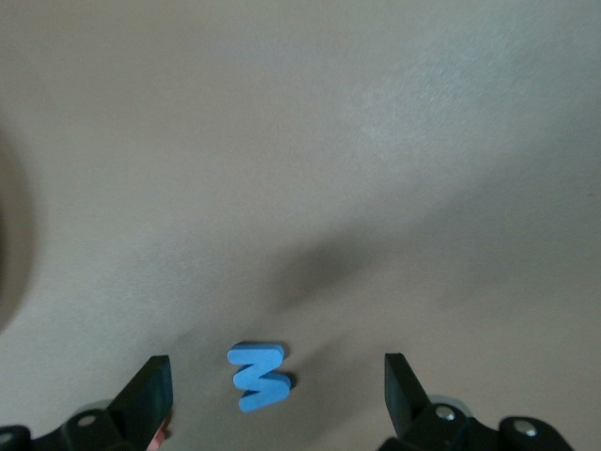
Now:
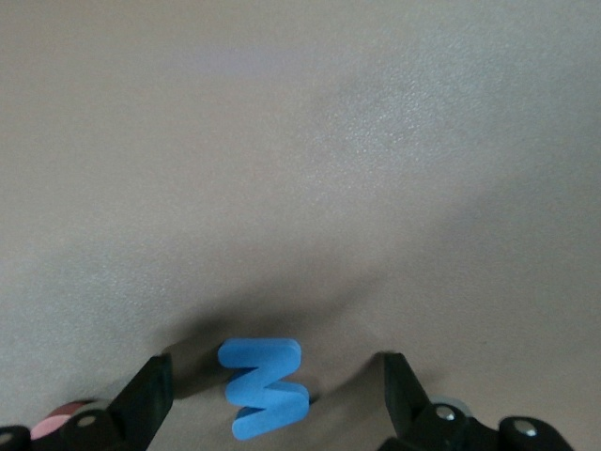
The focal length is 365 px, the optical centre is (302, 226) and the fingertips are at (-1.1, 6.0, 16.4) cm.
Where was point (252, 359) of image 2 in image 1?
[250, 359]
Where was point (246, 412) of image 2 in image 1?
[248, 394]
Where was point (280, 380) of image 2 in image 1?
[269, 372]
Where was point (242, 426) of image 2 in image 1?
[245, 402]
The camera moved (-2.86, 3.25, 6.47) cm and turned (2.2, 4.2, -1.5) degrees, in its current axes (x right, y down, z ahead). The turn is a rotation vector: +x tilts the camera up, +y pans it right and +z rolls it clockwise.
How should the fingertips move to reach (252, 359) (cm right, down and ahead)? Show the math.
In image 1: (250, 359)
Lens distortion: small
Without the rotation = (250, 359) rotated by (-2.2, -4.2, 1.5) degrees = (218, 375)
Disparity in x = 218 − 252 = -34 px
Pixels from centre = 218 − 302 = -84 px
Depth = (focal length × move right − pixels from centre × move ahead) ÷ disparity = (365 × (-2.86) − (-84) × 6.47) ÷ (-34) = (-1043.9 − (-543.48)) ÷ (-34) = -500.42 ÷ (-34) = 14.7 cm
Right of the camera = (x − centre x) × depth ÷ focal length = (252 − 302) × 14.7 ÷ 365 = -2.0 cm
Down from the camera = (y − centre y) × depth ÷ focal length = (359 − 226) × 14.7 ÷ 365 = 5.4 cm
Offset = (right, down, depth) − fingertips = (-2.0, 5.4, 14.7) − (-1.1, 6.0, 16.4) = (-0.9, -0.6, -1.7) cm
Between the fingers? yes
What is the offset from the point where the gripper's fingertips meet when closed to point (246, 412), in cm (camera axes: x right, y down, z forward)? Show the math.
In image 1: (248, 394)
Lens distortion: small
Without the rotation = (248, 394) rotated by (-2.2, -4.2, 1.5) degrees = (214, 412)
Disparity in x = 214 − 246 = -32 px
Pixels from centre = 214 − 302 = -88 px
Depth = (focal length × move right − pixels from centre × move ahead) ÷ disparity = (365 × (-2.86) − (-88) × 6.47) ÷ (-32) = (-1043.9 − (-569.36)) ÷ (-32) = -474.54 ÷ (-32) = 14.8 cm
Right of the camera = (x − centre x) × depth ÷ focal length = (246 − 302) × 14.8 ÷ 365 = -2.3 cm
Down from the camera = (y − centre y) × depth ÷ focal length = (412 − 226) × 14.8 ÷ 365 = 7.5 cm
Offset = (right, down, depth) − fingertips = (-2.3, 7.5, 14.8) − (-1.1, 6.0, 16.4) = (-1.2, 1.5, -1.6) cm
Between the fingers? maybe
